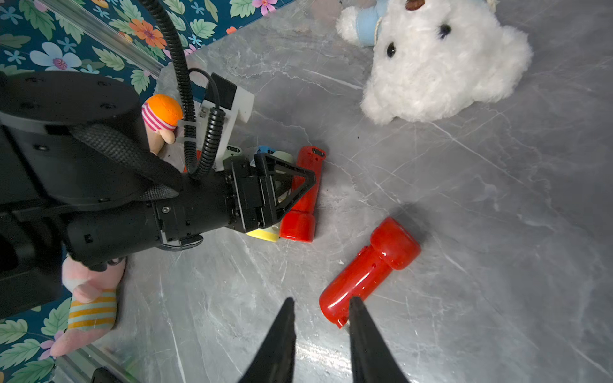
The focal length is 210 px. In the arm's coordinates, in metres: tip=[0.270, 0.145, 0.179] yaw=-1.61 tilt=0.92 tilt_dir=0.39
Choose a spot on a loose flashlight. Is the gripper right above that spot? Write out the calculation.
Loose flashlight: at (365, 275)
Going straight down, the gripper lands at: (391, 285)
Offset right in the picture ≈ -0.017 m
Offset up in the picture ≈ 0.010 m
Picture right, in the arm's axes = (cos(yaw), sin(yaw)) = (cos(-1.61), sin(-1.61)) = (-0.039, -0.999)
Picture up, in the arm's axes = (-sin(yaw), cos(yaw)) = (0.999, -0.039)
Move = offset right × picture right + offset up × picture up = -0.017 × (-0.039, -0.999) + 0.010 × (0.999, -0.039) = (0.011, 0.017) m
Target = tip + move = (0.270, 0.145) + (0.011, 0.017) = (0.281, 0.162) m
Distance to move = √(0.011² + 0.017²) = 0.02025 m
Lined up (within 0.02 m)? 0.02025 ≥ 0.02, so no
